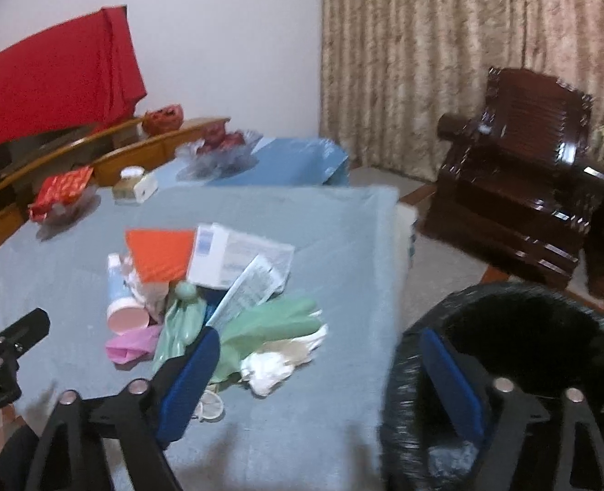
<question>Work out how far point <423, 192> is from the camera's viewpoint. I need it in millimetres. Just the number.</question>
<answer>1858</answer>
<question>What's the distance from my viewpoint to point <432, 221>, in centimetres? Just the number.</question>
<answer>129.9</answer>
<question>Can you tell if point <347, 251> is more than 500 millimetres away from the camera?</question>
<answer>No.</answer>
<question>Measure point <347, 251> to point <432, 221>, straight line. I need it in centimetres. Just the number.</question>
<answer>108.1</answer>
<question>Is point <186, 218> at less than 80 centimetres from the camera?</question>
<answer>Yes.</answer>
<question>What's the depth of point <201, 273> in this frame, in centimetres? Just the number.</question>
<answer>25.2</answer>
